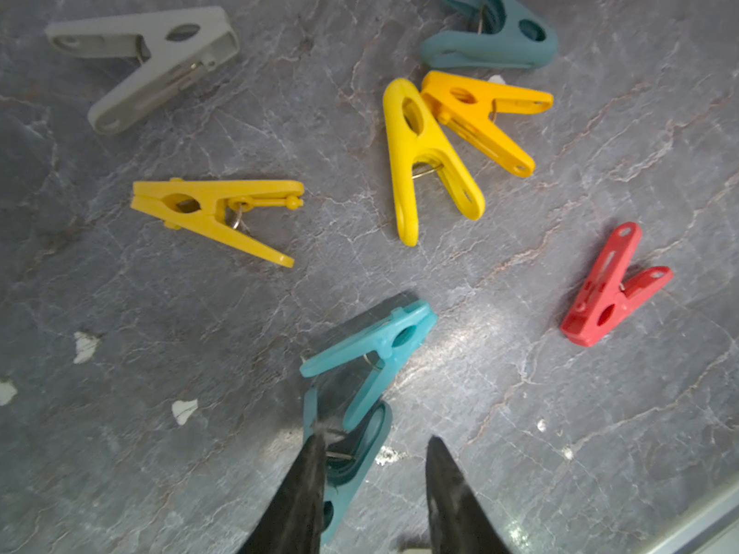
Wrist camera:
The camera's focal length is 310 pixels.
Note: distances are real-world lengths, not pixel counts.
[INFO] est. distance the point at x=153, y=528 to the point at x=349, y=432: 3 inches
[INFO] lens-to-point at x=379, y=268 distance: 5 inches
[INFO] the point at x=200, y=140 distance to camera: 4 inches
[INFO] distance from camera to the point at x=153, y=528: 5 inches
[INFO] camera range to the point at x=220, y=338: 5 inches
[INFO] direct distance the point at x=220, y=338–the point at x=76, y=264: 2 inches
[INFO] depth reading for the point at x=415, y=306: 5 inches
[INFO] the point at x=349, y=432 camera depth: 5 inches
